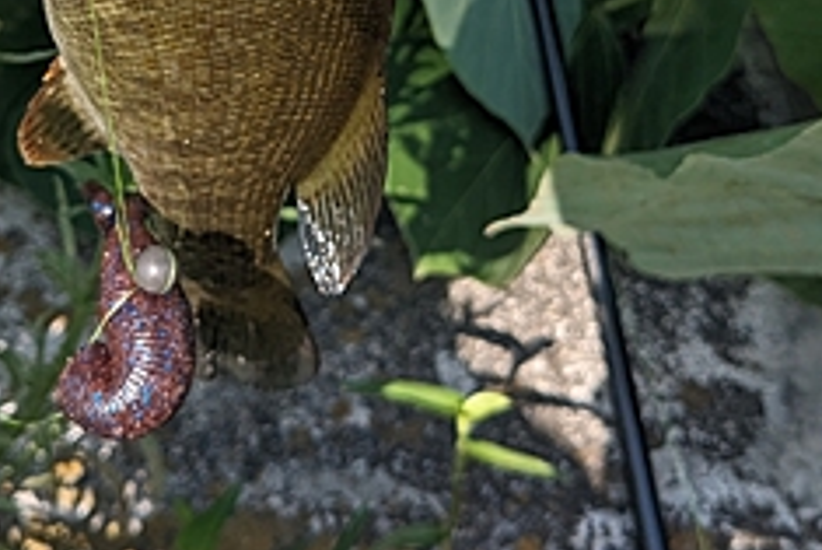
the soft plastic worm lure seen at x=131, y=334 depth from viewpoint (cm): 38.5
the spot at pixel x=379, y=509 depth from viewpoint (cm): 53.2
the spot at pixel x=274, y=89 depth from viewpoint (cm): 38.3
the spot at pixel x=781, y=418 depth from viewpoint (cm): 55.1
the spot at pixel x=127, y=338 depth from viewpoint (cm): 38.4
